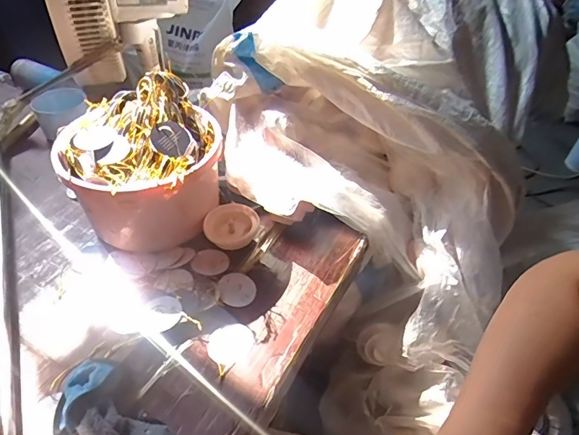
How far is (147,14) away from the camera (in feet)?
2.844

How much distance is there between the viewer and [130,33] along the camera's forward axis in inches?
35.34

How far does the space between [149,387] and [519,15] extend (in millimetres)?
804

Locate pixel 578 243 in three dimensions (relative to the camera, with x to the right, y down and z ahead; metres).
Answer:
(0.436, 0.040, 0.637)

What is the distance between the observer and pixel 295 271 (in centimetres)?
59.5

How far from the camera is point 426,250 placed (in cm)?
66.1

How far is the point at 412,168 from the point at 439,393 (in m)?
0.352

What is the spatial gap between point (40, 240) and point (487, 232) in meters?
0.666

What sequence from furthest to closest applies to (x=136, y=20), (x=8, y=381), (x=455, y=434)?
(x=136, y=20)
(x=8, y=381)
(x=455, y=434)

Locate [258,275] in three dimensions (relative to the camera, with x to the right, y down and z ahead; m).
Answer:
(-0.043, 0.081, 0.590)

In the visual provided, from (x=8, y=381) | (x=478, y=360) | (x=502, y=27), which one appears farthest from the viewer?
(x=502, y=27)

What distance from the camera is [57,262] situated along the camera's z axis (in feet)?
1.967

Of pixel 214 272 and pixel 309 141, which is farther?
pixel 309 141

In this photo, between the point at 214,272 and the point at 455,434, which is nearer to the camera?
the point at 455,434

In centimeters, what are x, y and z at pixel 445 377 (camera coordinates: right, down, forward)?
(23.1, 23.6, 62.4)

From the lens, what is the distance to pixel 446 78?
0.664m

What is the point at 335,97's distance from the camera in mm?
684

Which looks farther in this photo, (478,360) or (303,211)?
(303,211)

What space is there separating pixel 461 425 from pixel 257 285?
0.317 metres

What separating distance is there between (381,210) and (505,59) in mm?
327

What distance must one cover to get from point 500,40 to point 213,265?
0.590 metres

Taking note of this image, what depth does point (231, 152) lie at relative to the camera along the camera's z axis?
694 millimetres

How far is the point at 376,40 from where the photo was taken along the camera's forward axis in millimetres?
716
